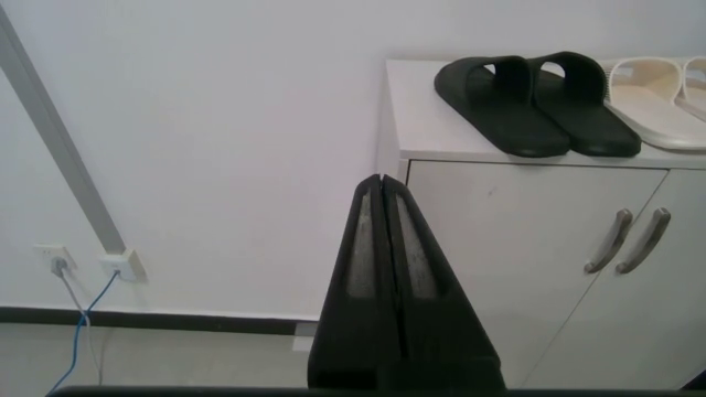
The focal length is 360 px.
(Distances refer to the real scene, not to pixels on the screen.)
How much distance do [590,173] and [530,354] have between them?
283 mm

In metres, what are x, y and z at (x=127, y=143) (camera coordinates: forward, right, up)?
(0.536, -0.331, 0.090)

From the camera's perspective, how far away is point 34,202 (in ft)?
1.99

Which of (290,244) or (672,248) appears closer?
(672,248)

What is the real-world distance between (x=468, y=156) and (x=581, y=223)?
0.14m

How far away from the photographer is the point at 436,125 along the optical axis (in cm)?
30.5

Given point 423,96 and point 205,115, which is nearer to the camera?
point 423,96

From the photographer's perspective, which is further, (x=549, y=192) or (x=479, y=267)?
(x=479, y=267)

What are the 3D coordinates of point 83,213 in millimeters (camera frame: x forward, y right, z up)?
(617, -457, -16)

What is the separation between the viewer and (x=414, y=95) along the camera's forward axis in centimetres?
35.8

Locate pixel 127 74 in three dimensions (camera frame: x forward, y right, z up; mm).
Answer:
(474, -293, 173)

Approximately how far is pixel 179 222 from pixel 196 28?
330mm

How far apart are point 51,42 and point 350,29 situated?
378mm

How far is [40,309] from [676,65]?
3.737 ft

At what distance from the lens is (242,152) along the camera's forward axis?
0.54 metres

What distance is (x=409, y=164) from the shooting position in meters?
0.28

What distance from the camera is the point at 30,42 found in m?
0.45

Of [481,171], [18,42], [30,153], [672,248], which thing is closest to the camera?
[481,171]

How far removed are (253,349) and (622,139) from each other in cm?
76.7

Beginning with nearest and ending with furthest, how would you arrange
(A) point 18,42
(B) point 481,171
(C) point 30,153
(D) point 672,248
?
(B) point 481,171, (D) point 672,248, (A) point 18,42, (C) point 30,153

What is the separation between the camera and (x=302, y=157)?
54.6cm

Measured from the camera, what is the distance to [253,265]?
0.69 m

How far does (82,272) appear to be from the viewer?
714 mm
